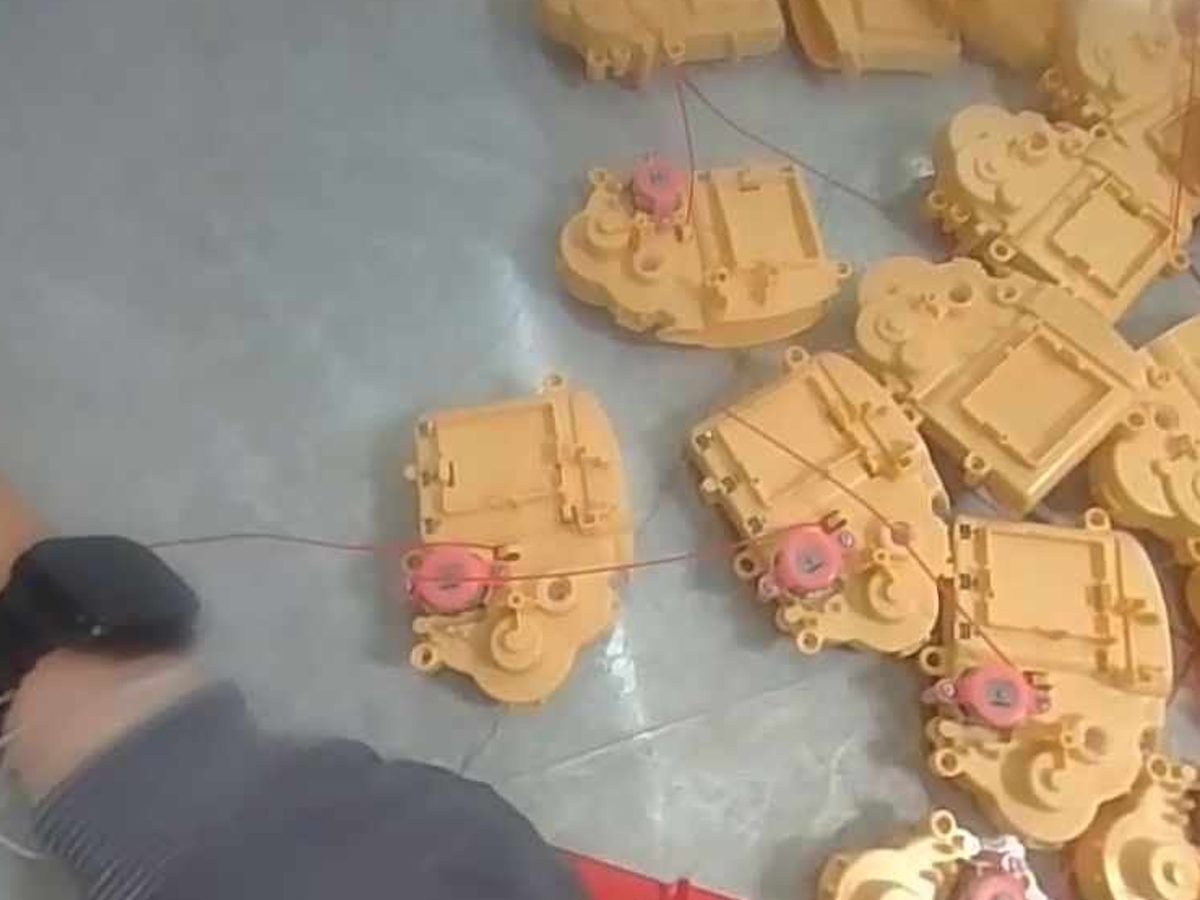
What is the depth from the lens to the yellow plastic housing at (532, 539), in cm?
31.3
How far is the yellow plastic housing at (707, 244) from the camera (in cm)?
35.8
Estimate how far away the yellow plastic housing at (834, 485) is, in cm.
32.7
